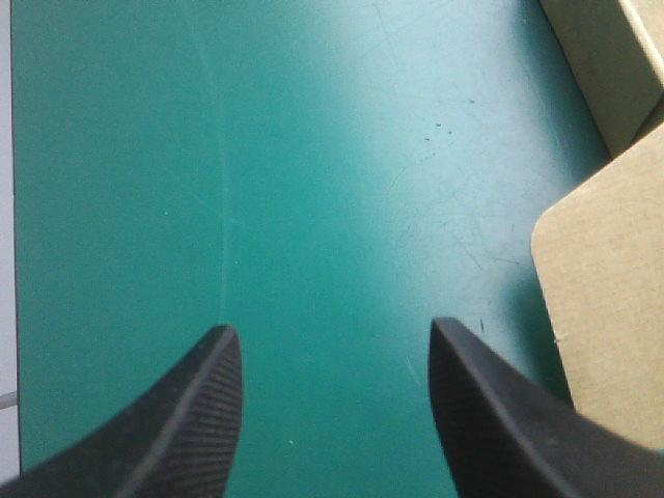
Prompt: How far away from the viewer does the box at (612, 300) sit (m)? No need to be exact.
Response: Approx. 0.24 meters.

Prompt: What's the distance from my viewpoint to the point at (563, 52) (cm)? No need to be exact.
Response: Approx. 37 centimeters.

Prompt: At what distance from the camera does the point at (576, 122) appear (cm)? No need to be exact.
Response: Approx. 36 centimeters.

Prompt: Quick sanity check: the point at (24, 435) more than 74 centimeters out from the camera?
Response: No.

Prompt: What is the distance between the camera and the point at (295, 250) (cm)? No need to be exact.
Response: Approx. 38 centimeters.

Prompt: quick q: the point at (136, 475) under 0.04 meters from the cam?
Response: No.

